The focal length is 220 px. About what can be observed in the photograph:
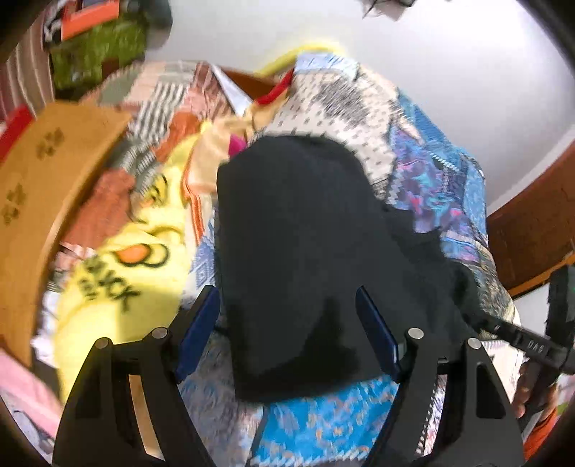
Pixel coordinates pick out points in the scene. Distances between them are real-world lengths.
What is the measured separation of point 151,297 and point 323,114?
0.291 m

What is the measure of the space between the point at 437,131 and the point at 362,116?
34.7 cm

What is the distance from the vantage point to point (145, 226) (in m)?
0.190

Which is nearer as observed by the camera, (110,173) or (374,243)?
(374,243)

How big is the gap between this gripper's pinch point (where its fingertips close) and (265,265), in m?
0.030

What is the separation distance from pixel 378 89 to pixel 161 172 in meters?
0.409

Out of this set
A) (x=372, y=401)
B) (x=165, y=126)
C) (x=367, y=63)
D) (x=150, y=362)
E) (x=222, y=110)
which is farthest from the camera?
(x=367, y=63)

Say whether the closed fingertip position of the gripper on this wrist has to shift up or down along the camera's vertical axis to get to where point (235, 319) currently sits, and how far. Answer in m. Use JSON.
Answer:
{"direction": "down", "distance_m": 0.027}

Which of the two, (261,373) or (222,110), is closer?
(261,373)

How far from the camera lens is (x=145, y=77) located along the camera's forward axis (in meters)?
0.412

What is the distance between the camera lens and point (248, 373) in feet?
0.430

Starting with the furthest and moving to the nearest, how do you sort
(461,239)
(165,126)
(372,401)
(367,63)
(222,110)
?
1. (367,63)
2. (222,110)
3. (165,126)
4. (461,239)
5. (372,401)

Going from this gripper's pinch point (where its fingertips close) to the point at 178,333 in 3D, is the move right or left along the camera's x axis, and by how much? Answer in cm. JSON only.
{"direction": "left", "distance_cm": 4.2}

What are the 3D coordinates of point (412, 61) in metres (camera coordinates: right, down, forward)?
(0.650, -0.894, 0.758)

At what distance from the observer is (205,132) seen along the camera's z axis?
27.5 centimetres

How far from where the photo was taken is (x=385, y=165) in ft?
0.957

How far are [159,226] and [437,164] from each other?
53.1cm

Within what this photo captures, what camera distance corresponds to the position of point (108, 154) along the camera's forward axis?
0.258 meters

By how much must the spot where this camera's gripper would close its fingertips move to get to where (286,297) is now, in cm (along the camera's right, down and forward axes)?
(-0.1, 1.0, 1.4)

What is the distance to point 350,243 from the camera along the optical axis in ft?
0.564

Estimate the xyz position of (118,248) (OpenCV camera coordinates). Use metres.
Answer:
(-0.146, 0.014, 0.148)

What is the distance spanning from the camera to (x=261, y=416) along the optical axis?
0.475 ft

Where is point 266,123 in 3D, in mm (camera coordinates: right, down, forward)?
(-33, -163, 302)

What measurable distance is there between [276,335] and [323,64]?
1.321 feet

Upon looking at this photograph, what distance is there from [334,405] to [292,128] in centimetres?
33.1

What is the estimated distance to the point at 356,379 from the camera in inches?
5.26

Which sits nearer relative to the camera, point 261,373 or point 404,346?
point 404,346
